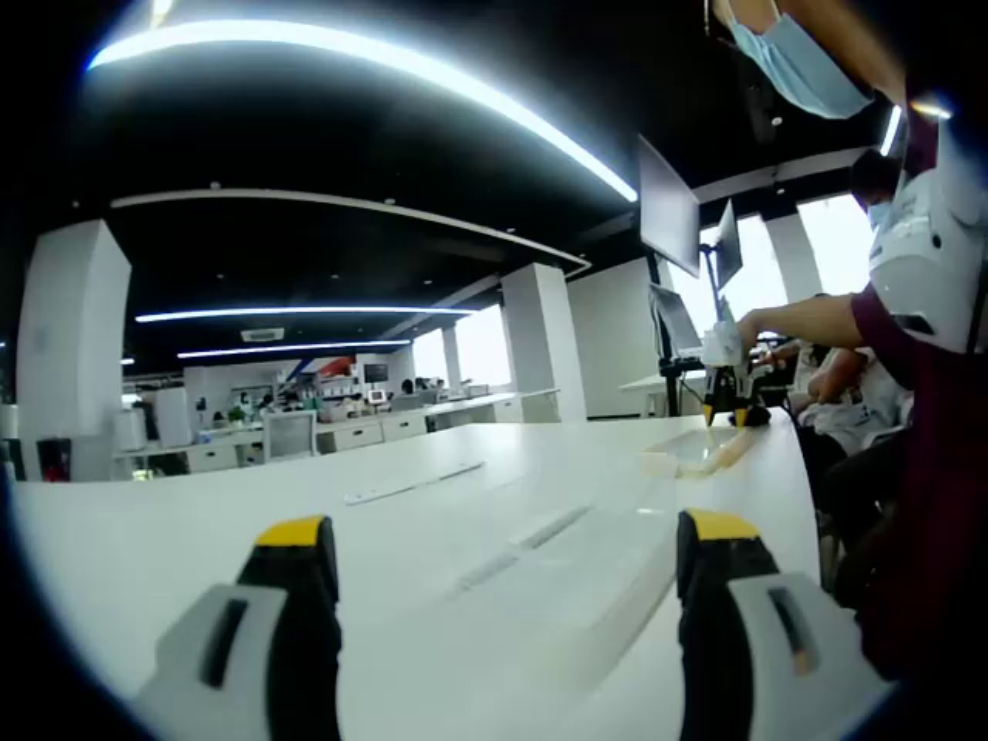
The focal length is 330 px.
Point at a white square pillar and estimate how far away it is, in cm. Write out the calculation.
Position in the image: (536, 297)
Endpoints: (509, 350), (575, 340)
Size in the image = sqrt((575 - 509)^2 + (350 - 340)^2) = 67 px
Real size ≈ 104.8 cm
Distance from the camera = focal length * real size / size in the image = 330 * 104.8 / 67 = 516.2 cm
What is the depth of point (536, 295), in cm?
481.7
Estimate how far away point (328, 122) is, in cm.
164.2
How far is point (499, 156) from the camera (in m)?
2.57
